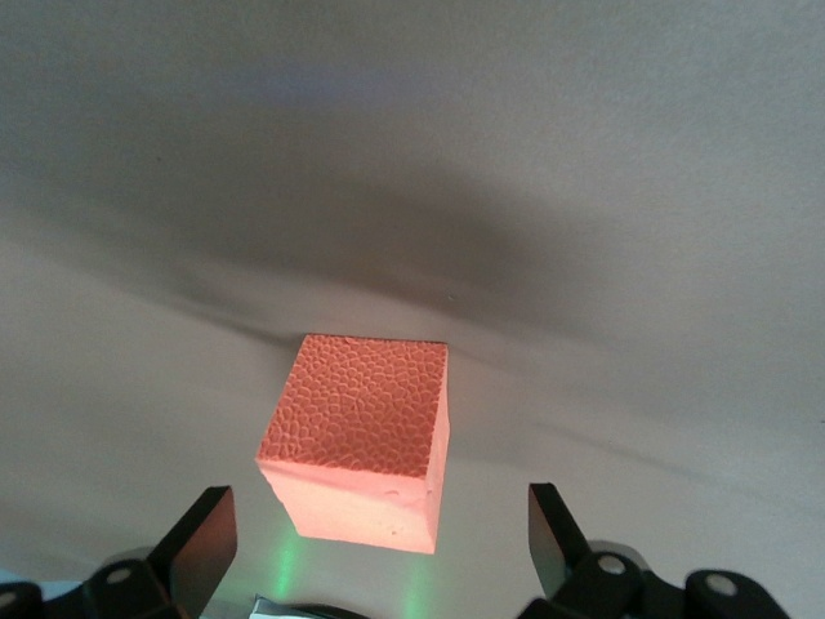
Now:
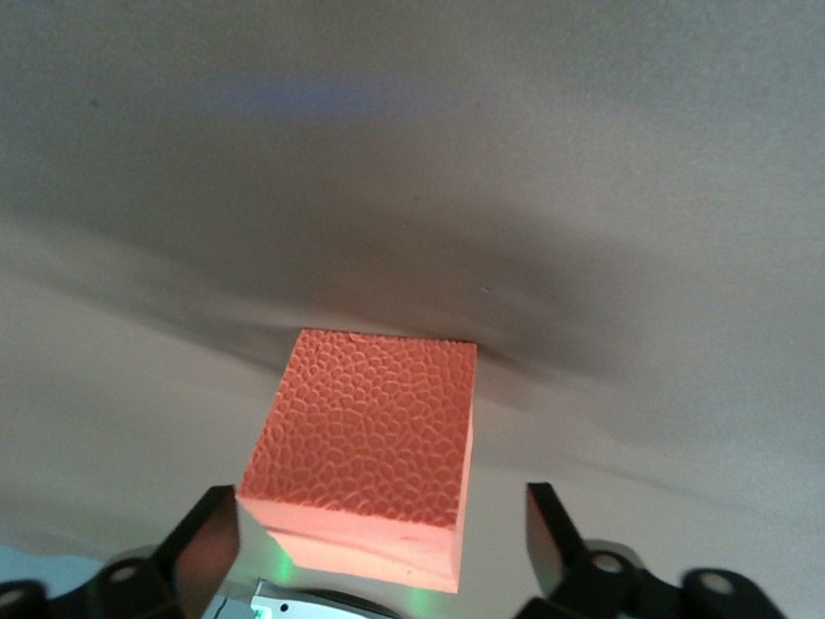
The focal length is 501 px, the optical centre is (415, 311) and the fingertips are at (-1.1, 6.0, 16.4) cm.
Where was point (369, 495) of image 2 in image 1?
[360, 456]
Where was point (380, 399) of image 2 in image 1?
[369, 386]
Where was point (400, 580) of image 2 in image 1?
[386, 544]
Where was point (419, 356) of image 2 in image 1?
[401, 354]
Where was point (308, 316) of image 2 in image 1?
[311, 322]
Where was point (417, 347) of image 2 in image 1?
[399, 347]
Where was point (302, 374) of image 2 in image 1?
[307, 368]
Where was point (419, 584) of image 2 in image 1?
[402, 547]
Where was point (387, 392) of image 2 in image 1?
[375, 381]
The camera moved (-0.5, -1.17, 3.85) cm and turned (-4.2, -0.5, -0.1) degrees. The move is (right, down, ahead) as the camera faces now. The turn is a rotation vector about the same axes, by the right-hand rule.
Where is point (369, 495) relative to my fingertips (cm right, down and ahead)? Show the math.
Same point in image 1: (360, 456)
Lens distortion: small
Without the rotation = (360, 456) rotated by (4.2, 0.5, 0.1) degrees = (365, 417)
Parallax in y = 417 − 495 = -78 px
Pixels from centre = 417 − 311 = 106 px
Depth = (focal length × move down − pixels from centre × move ahead) / parallax = (501 × (-1.17) − 106 × 3.85) / (-78) = (-586.17 − 408.1) / (-78) = -994.27 / (-78) = 12.7 cm
Right of the camera = (x − centre x) × depth / focal length = (369 − 415) × 12.7 / 501 = -1.2 cm
Down from the camera = (y − centre y) × depth / focal length = (495 − 311) × 12.7 / 501 = 4.7 cm
From the fingertips = (right, down, depth) − fingertips = (-1.2, 4.7, 12.7) − (-1.1, 6.0, 16.4) = (-0.1, -1.3, -3.7) cm
Between the fingers? maybe
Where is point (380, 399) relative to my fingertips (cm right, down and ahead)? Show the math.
Same point in image 1: (369, 386)
Lens distortion: small
Without the rotation = (369, 386) rotated by (4.2, 0.5, 0.1) degrees = (374, 349)
Parallax in y = 349 − 399 = -50 px
Pixels from centre = 349 − 311 = 38 px
Depth = (focal length × move down − pixels from centre × move ahead) / parallax = (501 × (-1.17) − 38 × 3.85) / (-50) = (-586.17 − 146.3) / (-50) = -732.47 / (-50) = 14.6 cm
Right of the camera = (x − centre x) × depth / focal length = (380 − 415) × 14.6 / 501 = -1.0 cm
Down from the camera = (y − centre y) × depth / focal length = (399 − 311) × 14.6 / 501 = 2.6 cm
From the fingertips = (right, down, depth) − fingertips = (-1.0, 2.6, 14.6) − (-1.1, 6.0, 16.4) = (0.1, -3.4, -1.8) cm
Between the fingers? no
